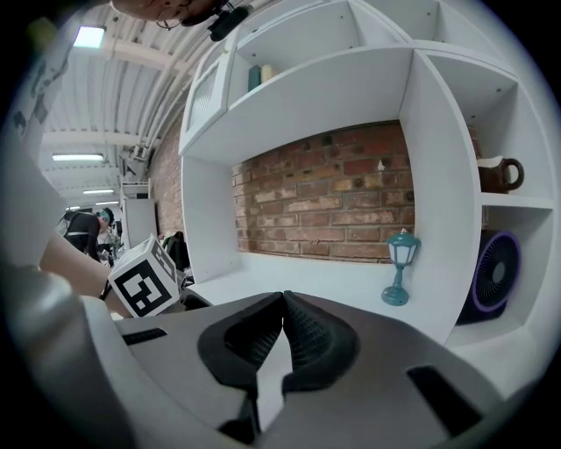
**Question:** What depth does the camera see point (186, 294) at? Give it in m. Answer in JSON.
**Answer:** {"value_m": 0.194}

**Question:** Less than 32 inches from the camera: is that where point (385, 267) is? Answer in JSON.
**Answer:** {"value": true}

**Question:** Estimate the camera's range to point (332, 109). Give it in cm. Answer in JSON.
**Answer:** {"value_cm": 27.4}

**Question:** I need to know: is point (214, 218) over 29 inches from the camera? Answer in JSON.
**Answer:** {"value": false}

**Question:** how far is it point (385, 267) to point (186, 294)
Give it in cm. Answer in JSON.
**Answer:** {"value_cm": 50.1}

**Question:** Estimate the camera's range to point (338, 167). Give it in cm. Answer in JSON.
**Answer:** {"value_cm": 45.0}

